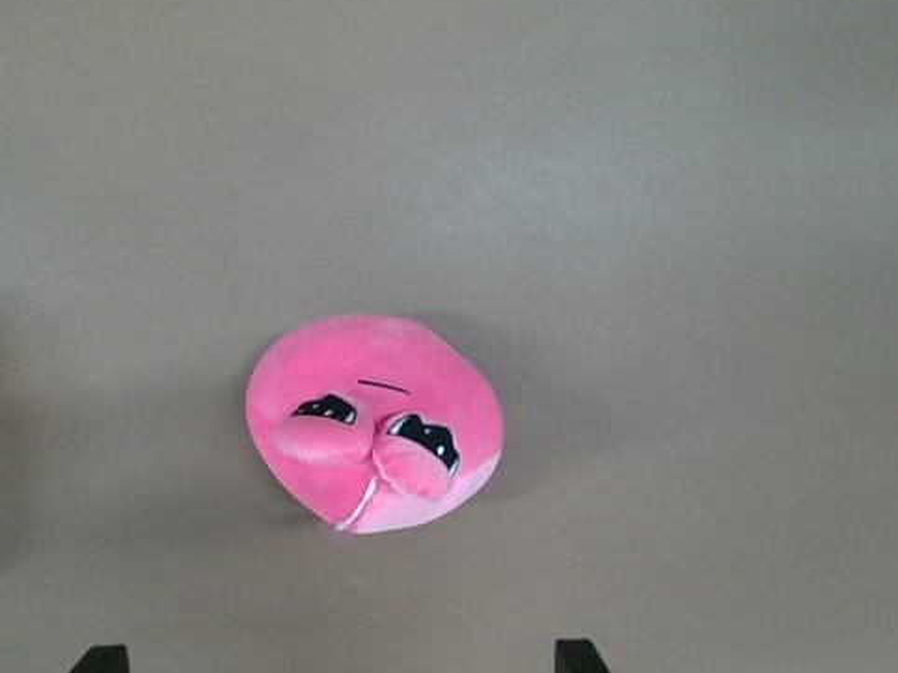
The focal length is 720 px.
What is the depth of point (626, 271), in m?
0.576
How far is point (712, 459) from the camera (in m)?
0.599
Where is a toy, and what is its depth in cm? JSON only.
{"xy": [377, 425], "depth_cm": 45.2}
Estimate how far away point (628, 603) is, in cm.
62.3
